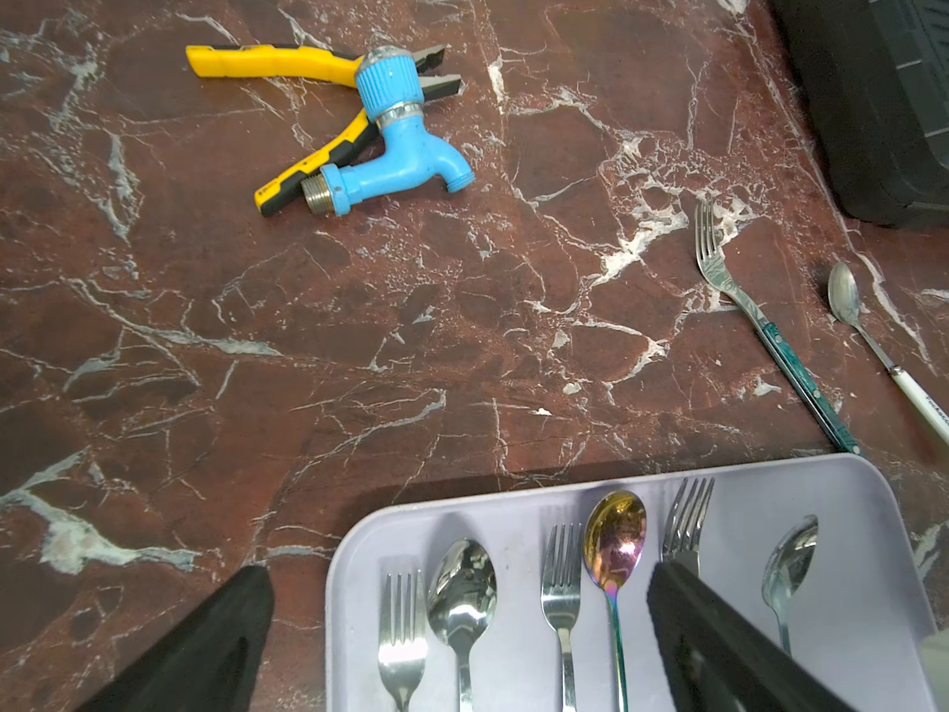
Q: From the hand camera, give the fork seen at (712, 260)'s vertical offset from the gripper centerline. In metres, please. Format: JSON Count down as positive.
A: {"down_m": -0.007}
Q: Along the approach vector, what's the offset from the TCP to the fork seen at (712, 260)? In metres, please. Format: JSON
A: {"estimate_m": 0.250}
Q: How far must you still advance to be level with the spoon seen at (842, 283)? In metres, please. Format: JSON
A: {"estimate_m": 0.249}
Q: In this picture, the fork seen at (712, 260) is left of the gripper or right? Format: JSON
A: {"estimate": "right"}
